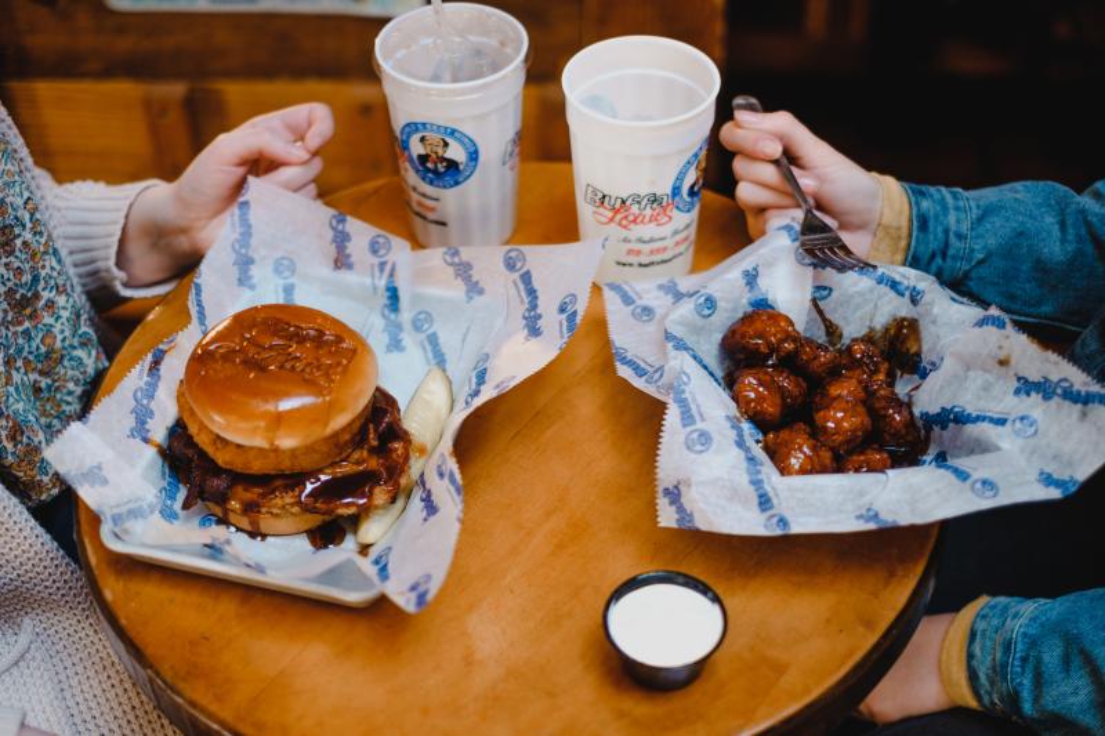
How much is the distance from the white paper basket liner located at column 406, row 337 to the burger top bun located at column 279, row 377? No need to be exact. 14 cm
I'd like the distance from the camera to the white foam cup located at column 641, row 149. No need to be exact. 94 cm
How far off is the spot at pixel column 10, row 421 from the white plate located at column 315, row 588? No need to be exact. 24 cm
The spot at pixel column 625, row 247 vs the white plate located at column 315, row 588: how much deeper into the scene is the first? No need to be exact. 17 cm
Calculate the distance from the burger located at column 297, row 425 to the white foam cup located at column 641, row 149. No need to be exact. 27 cm
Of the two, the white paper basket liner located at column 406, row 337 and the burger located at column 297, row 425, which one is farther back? the white paper basket liner
